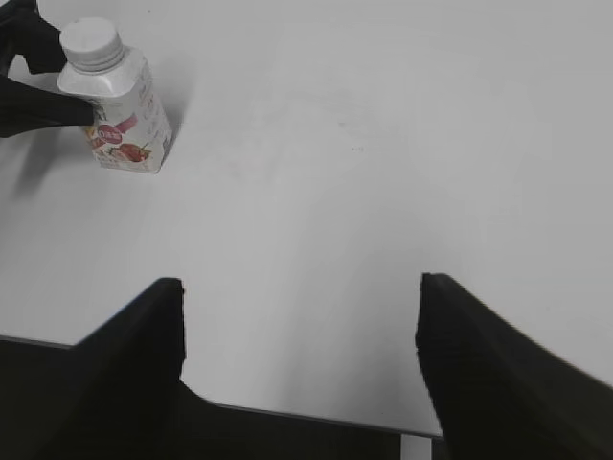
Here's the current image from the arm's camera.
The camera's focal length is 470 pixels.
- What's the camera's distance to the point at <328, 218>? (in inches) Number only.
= 15.8
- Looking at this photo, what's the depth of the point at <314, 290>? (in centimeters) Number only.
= 36.8
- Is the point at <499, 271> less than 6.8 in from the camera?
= No
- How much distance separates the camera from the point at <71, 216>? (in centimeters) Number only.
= 40.1
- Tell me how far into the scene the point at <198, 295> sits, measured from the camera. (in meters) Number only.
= 0.365
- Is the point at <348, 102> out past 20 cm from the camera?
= Yes
